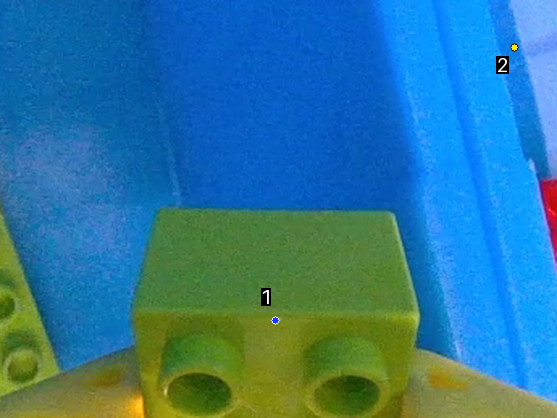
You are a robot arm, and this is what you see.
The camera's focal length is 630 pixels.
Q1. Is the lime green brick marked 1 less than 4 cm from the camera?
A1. No.

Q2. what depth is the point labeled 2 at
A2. 24.7 cm.

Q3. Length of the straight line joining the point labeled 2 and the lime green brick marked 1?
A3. 21.5 cm.

